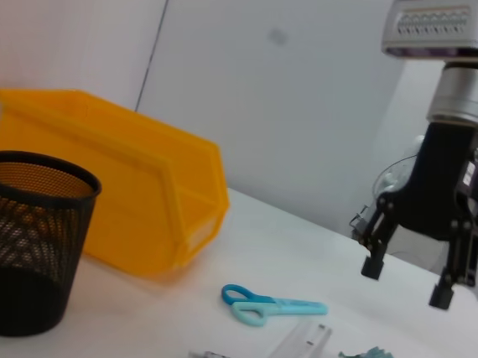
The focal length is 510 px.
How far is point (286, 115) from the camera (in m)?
0.830
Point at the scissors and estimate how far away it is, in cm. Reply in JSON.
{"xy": [264, 307], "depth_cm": 47.2}
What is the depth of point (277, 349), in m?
0.421
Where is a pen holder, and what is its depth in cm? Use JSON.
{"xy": [33, 199], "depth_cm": 31.0}
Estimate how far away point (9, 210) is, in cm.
31.4
